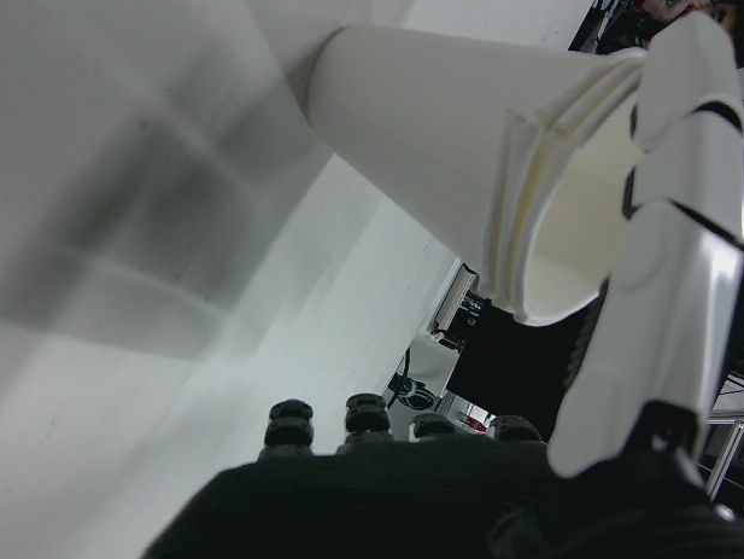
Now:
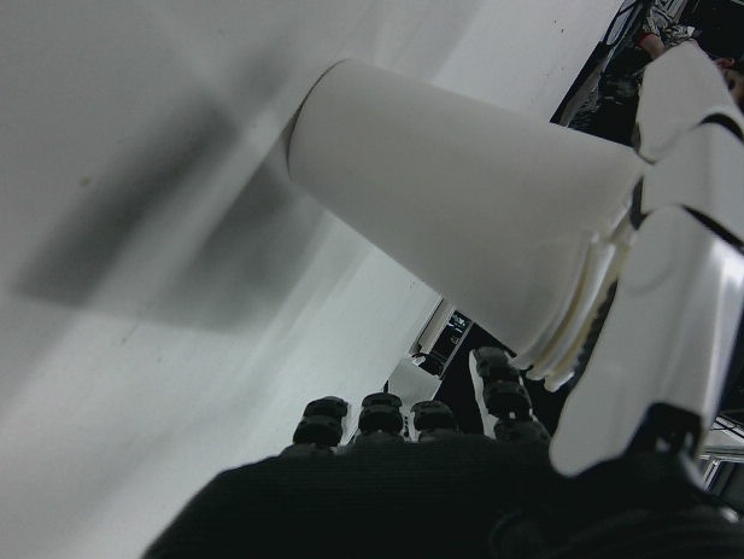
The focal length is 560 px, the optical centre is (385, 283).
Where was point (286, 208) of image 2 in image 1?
[305, 164]
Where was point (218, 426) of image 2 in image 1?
[256, 378]
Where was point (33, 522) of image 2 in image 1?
[103, 452]
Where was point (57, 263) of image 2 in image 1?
[117, 204]
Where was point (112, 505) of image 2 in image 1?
[168, 445]
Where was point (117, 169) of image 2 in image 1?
[162, 119]
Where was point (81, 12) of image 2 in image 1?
out of view
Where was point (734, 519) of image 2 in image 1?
on the gripper
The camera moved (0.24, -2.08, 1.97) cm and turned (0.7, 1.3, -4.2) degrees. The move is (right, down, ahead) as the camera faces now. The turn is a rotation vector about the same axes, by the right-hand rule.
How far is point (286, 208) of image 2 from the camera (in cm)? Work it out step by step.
Match in image 1: (305, 164)
Lens distortion: small
With the camera's turn undone = (305, 164) rotated by (-0.7, -1.3, 4.2) degrees = (301, 165)
Shift in y = 165 - 208 = -43 px
Pixels from centre = 165 - 283 = -118 px
Depth = (focal length * move down - pixels from centre * move ahead) / shift = (560 * (-2.08) - (-118) * 1.97) / (-43) = (-1164.8 - (-232.46)) / (-43) = -932.34 / (-43) = 21.7 cm
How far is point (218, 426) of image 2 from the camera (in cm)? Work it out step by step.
Match in image 1: (256, 378)
Lens distortion: small
With the camera's turn undone = (256, 378) rotated by (-0.7, -1.3, 4.2) degrees = (235, 375)
Shift in y = 375 - 426 = -51 px
Pixels from centre = 375 - 283 = 92 px
Depth = (focal length * move down - pixels from centre * move ahead) / shift = (560 * (-2.08) - 92 * 1.97) / (-51) = (-1164.8 - 181.24) / (-51) = -1346.04 / (-51) = 26.4 cm
